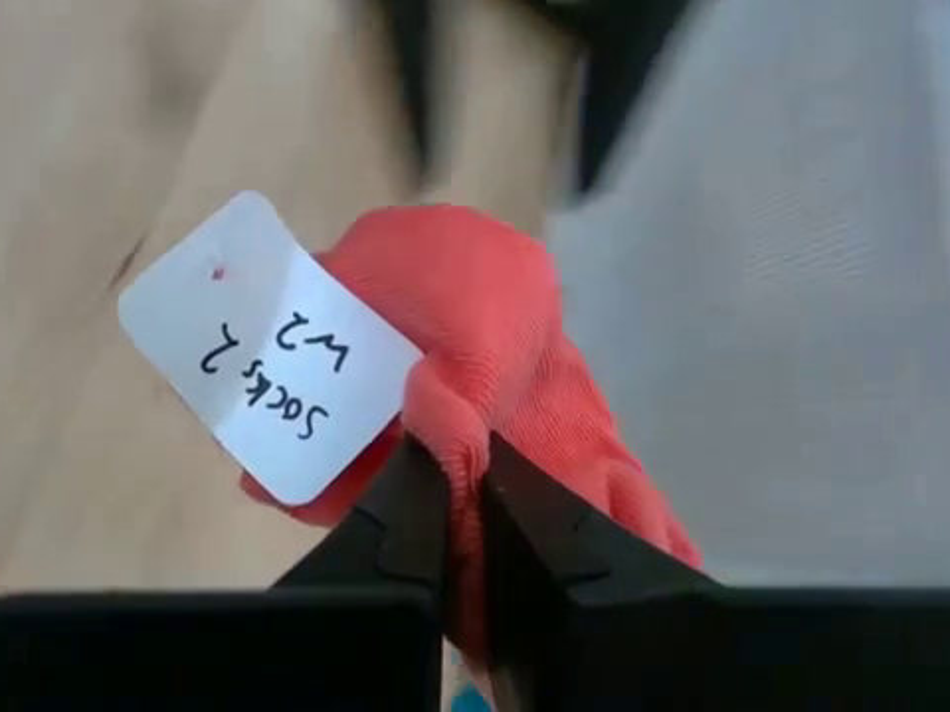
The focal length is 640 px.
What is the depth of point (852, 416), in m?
0.187
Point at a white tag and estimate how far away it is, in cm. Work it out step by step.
Position in the image: (284, 362)
Edges: (198, 415), (333, 280)
Size in pixels = √((333 − 198)² + (415 − 280)²) = 191 px
Actual size ≈ 3.4 cm
Depth = focal length × actual size / size in pixels = 640 × 3.4 / 191 = 11.4 cm
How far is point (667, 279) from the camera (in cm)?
28.2
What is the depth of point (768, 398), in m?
0.216
